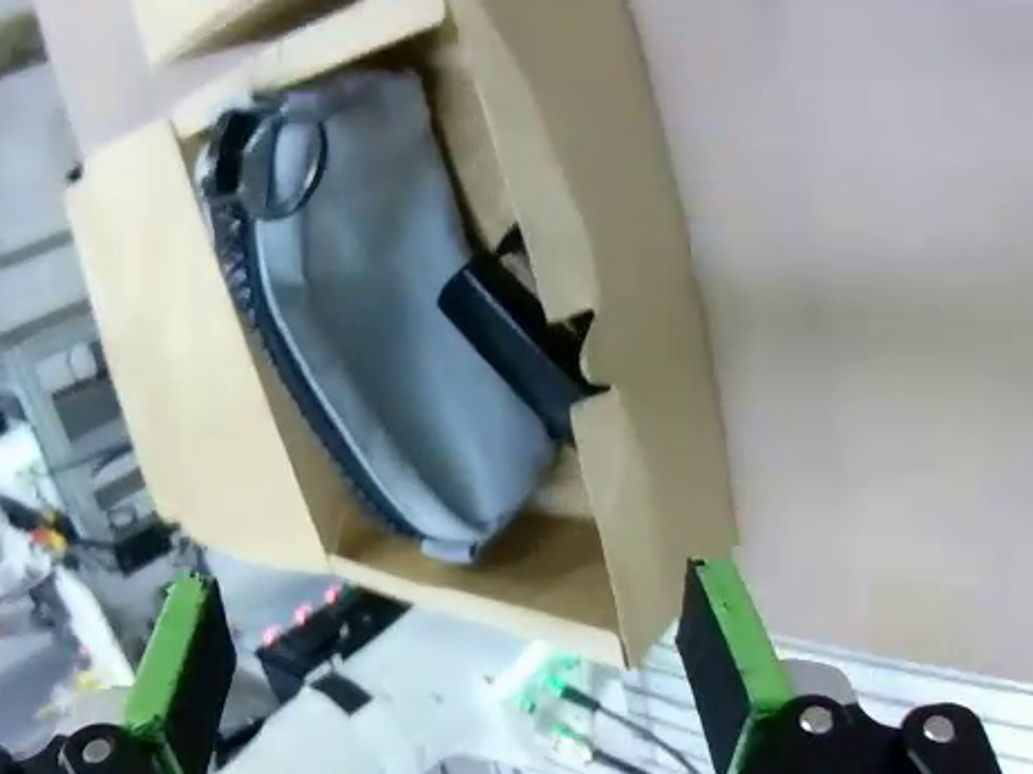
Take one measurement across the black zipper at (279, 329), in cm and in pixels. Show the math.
Physical size ≈ 15.1 cm
Endpoints: (212, 204), (387, 529)
Size in pixels = sqrt((387 - 212)^2 + (529 - 204)^2) = 369 px
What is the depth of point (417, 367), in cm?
32.8
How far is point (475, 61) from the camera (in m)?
0.218
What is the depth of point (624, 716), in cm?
63.1
